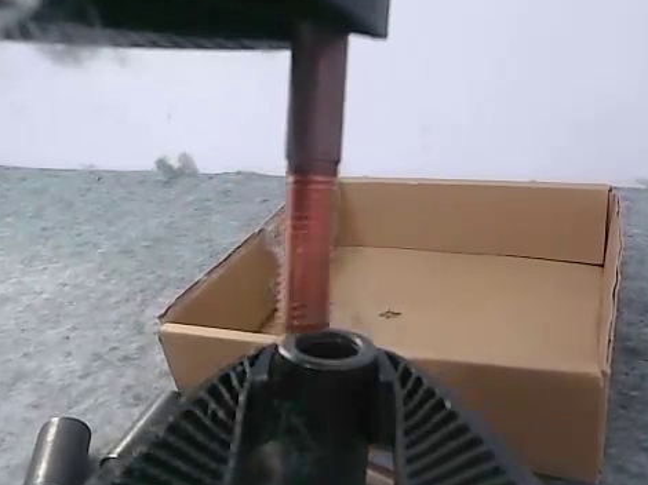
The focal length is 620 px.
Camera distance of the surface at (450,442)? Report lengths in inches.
3.9
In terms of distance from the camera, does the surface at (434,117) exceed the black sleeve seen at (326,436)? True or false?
true
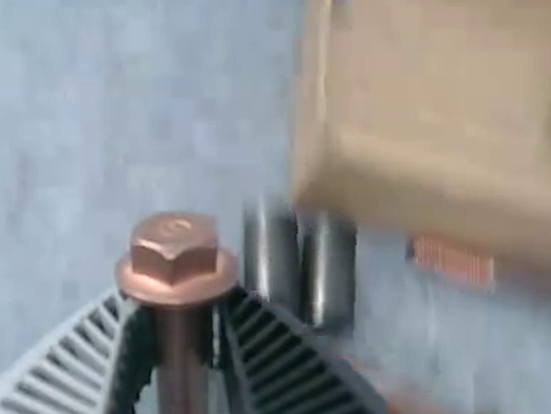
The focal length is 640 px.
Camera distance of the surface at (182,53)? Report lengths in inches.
9.1
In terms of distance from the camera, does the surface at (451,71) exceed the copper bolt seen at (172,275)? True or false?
true
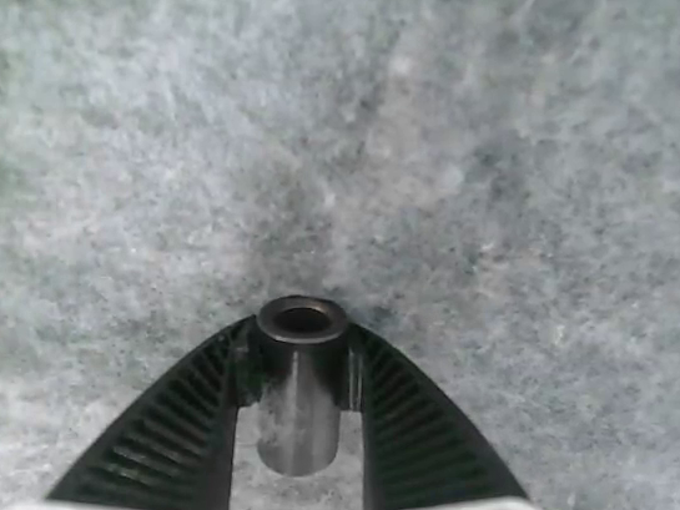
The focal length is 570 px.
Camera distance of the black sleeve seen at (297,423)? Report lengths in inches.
4.5
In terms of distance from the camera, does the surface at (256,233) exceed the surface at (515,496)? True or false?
true
